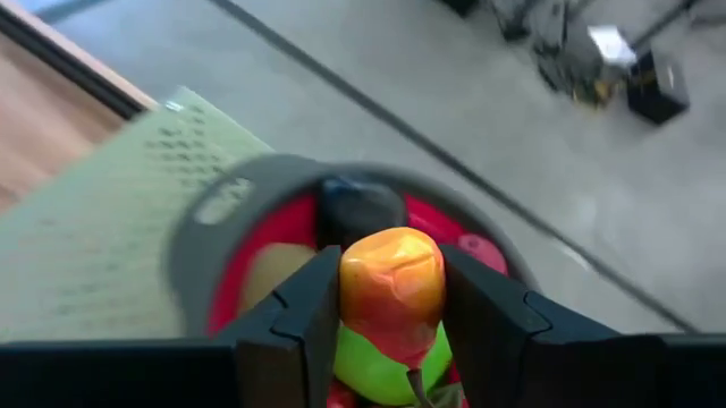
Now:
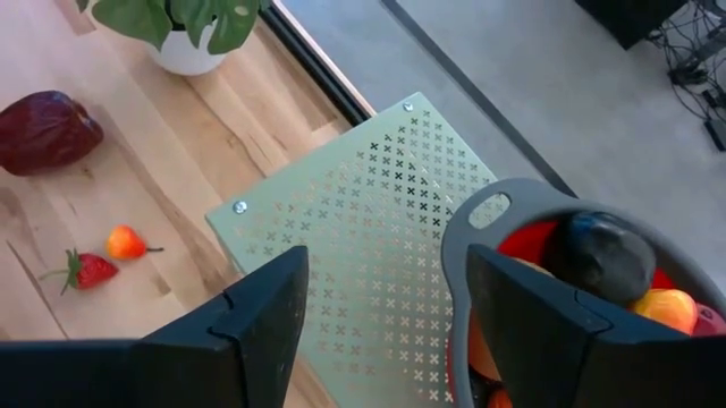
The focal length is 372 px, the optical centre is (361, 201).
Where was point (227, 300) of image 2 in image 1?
on the gripper
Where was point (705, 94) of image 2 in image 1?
[533, 45]
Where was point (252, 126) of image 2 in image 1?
[19, 169]
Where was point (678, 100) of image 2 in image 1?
[514, 54]
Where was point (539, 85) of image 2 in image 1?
[396, 63]
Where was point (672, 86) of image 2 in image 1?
[506, 43]
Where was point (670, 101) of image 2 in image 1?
[508, 56]
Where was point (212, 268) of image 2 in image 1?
out of view
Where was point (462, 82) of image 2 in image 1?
[323, 74]
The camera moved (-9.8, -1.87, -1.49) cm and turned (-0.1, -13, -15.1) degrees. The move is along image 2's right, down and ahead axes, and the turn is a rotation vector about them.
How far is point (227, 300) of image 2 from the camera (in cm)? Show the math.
In image 1: it moves with the camera, so can't triangulate
Depth by eye ~ 7.2 cm
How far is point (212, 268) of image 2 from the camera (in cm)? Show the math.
In image 1: out of view, so can't triangulate
Depth by eye ~ 36.9 cm
